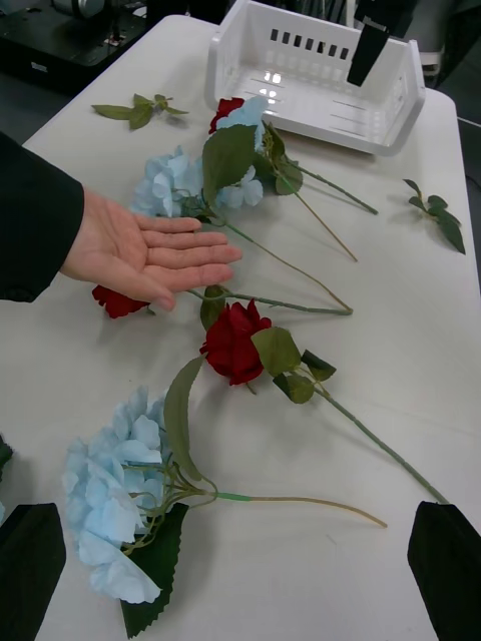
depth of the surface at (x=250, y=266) About 21.1 inches from the camera.
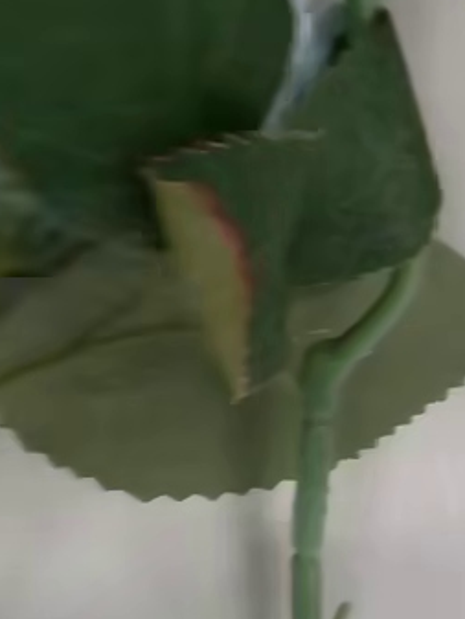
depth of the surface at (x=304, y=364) About 5.3 inches from the camera.
